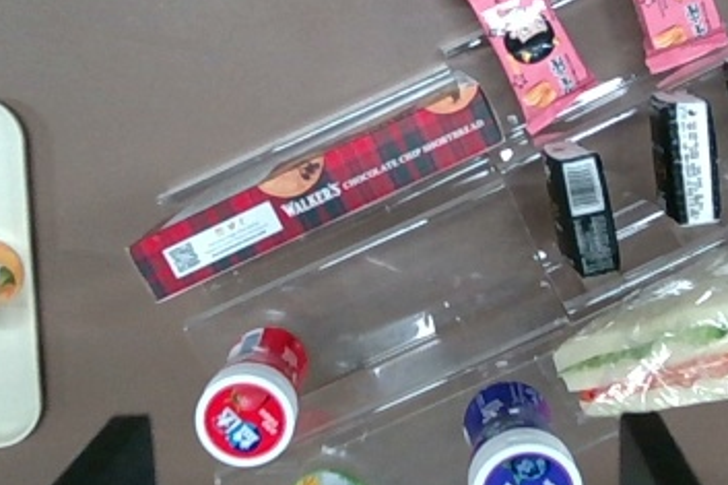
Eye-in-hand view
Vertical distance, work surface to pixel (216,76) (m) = 0.000
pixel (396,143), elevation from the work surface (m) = 0.112
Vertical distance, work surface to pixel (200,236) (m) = 0.111
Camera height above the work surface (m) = 0.591
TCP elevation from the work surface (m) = 0.443
